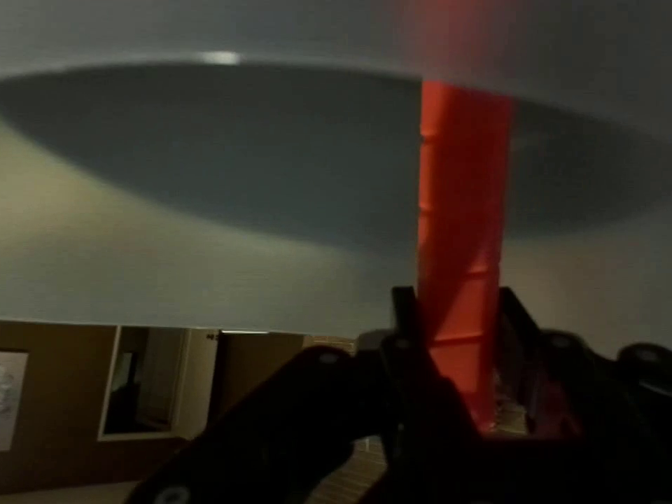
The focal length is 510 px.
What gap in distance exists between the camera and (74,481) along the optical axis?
5327 mm

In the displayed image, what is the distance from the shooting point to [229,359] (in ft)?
18.329

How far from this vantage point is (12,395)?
4.972 meters

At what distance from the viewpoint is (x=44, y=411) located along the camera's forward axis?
16.923 ft

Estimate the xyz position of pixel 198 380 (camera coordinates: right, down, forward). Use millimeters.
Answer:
(-1482, 1391, 5634)

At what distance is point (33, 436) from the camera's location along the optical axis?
200.38 inches

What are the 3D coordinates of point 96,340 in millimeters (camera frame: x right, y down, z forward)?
(-2507, 931, 5523)

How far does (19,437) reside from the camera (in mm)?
5010

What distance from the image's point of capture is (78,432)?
211.08 inches

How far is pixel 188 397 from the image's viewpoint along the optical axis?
5.704m

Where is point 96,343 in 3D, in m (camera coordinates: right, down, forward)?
(-2.504, 0.962, 5.534)

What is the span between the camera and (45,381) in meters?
5.163

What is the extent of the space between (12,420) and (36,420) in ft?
0.663
